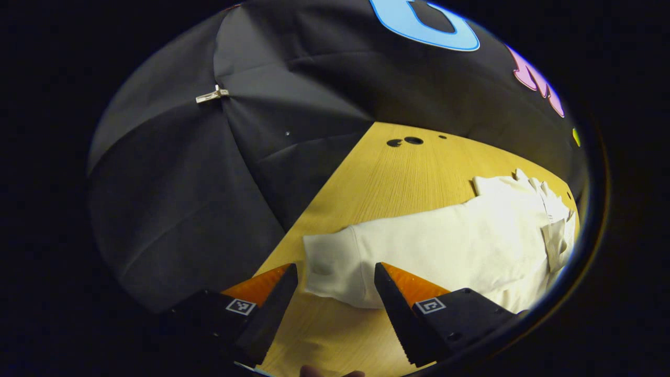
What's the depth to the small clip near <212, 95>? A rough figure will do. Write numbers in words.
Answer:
two hundred ninety-one millimetres
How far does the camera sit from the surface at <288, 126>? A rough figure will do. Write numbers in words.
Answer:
four hundred eighty-one millimetres
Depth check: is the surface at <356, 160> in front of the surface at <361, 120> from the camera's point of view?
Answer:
yes
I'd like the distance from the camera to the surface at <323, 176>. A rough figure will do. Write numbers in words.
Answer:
five hundred ninety-five millimetres
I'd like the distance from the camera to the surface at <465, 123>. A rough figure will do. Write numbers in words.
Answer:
three hundred seventy-four millimetres
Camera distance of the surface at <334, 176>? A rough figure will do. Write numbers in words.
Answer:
three hundred five millimetres
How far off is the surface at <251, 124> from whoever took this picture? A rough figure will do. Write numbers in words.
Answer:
four hundred twenty-five millimetres
